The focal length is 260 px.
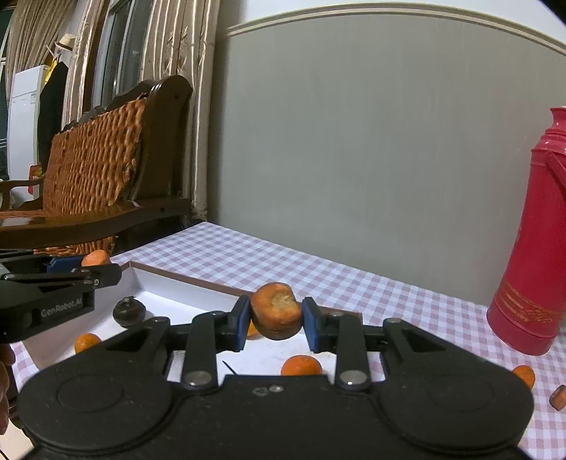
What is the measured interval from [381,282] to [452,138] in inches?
11.82

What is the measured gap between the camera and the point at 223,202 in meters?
0.721

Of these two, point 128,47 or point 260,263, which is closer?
point 260,263

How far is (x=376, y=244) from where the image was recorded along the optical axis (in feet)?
1.665

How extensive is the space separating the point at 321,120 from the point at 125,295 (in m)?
0.489

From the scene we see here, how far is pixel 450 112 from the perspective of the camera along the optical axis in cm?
35.9

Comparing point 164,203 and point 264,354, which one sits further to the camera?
point 164,203

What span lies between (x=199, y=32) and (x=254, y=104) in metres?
0.303

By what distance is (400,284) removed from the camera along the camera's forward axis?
442mm

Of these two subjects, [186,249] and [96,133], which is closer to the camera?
[186,249]

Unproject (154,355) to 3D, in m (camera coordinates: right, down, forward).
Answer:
(-0.035, 0.033, 0.064)

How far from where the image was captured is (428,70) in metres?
0.355

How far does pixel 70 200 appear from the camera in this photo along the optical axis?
85.3 cm

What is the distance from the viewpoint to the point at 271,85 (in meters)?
0.548

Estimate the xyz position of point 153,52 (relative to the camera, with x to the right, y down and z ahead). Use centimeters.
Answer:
(-39.4, -60.0, 62.2)

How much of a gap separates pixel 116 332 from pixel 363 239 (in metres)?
0.468

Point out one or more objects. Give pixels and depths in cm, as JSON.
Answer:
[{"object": "carrot chunk", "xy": [276, 309], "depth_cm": 13.4}]

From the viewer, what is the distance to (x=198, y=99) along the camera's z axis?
1.984 feet
